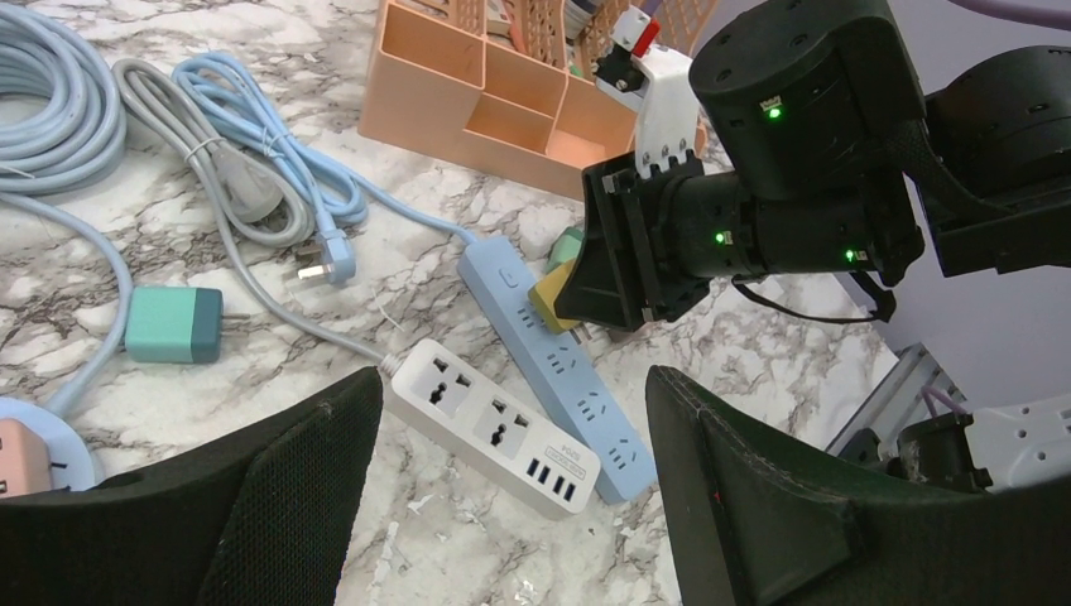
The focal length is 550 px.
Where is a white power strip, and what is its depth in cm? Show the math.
Position in the image: (455, 407)
Endpoints: (399, 367), (588, 499)
Size in pixels = sqrt((588 - 399)^2 + (499 - 367)^2) = 231 px
Actual size ≈ 15.7 cm
Distance from the camera = focal length * actual size / size in pixels = 550 * 15.7 / 231 = 37.4 cm
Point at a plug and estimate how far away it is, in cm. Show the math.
Position in the image: (176, 312)
Endpoints: (175, 287), (175, 362)
Size in pixels = 362 - 287 = 75 px
Actual size ≈ 4.5 cm
Distance from the camera = focal length * actual size / size in pixels = 550 * 4.5 / 75 = 33.0 cm
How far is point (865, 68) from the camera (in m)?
0.19
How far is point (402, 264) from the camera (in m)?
0.43
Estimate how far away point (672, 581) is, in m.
0.41
